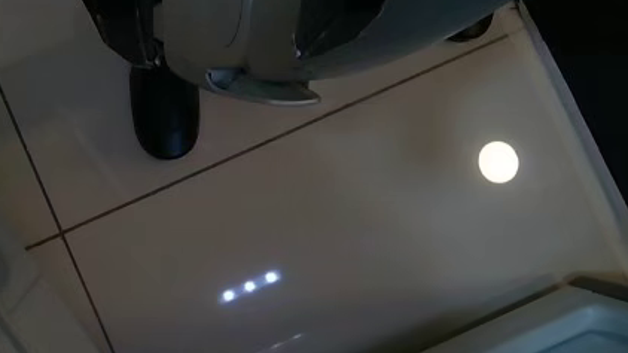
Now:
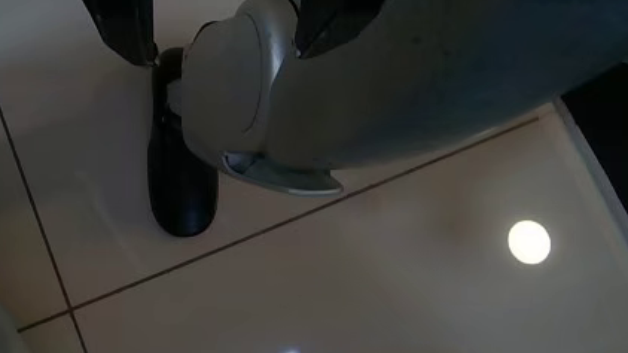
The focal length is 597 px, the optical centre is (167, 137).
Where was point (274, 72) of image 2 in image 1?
out of view
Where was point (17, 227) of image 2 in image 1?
[4, 157]
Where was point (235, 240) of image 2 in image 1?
[218, 163]
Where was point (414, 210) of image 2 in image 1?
[388, 129]
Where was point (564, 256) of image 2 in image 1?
[530, 174]
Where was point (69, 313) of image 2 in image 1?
[60, 236]
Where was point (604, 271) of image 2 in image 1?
[564, 181]
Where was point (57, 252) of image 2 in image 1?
[45, 180]
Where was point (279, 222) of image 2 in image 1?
[259, 145]
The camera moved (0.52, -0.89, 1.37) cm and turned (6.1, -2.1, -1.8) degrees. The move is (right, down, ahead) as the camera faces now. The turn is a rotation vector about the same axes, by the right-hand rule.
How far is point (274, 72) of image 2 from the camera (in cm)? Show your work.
Match in image 1: out of view, so can't triangulate
Depth ≈ 25.4 cm
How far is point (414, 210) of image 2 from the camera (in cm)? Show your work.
Match in image 1: (388, 129)
Lens distortion: small
With the camera's turn undone = (388, 129) rotated by (-6.1, 2.1, 1.8) degrees = (414, 201)
Disparity in y = 201 − 210 = -9 px, too small to triangulate
Depth ≈ 62.8 cm
